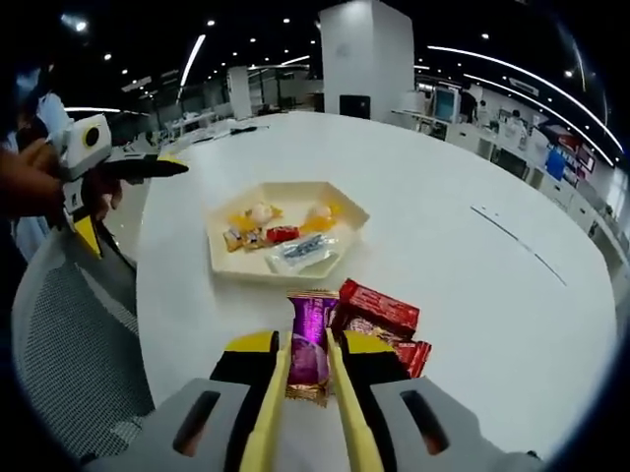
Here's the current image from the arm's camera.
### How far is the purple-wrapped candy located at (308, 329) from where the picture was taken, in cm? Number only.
13.2

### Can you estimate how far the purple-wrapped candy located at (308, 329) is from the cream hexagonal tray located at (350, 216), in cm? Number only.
18.9

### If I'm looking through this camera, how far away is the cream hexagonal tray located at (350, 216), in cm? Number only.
28.6

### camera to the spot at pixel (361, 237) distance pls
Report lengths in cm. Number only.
27.7

